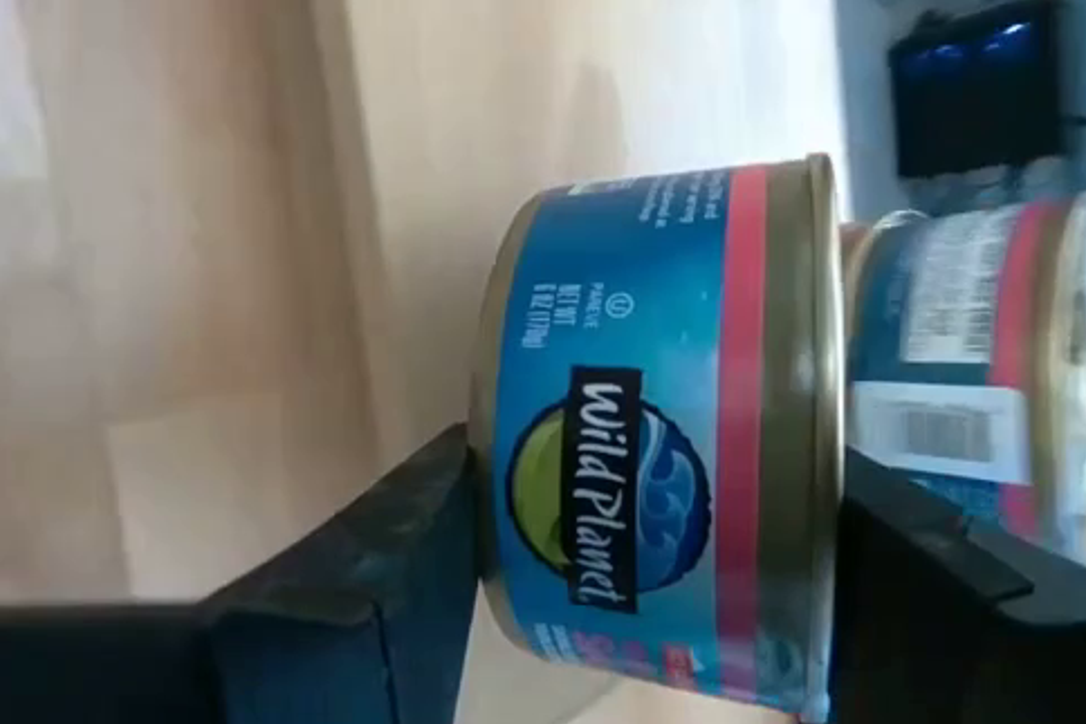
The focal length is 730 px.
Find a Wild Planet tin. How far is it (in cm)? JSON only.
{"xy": [656, 415], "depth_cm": 8.2}
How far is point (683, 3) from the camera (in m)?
0.204
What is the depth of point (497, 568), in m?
0.094
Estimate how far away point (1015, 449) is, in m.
0.136
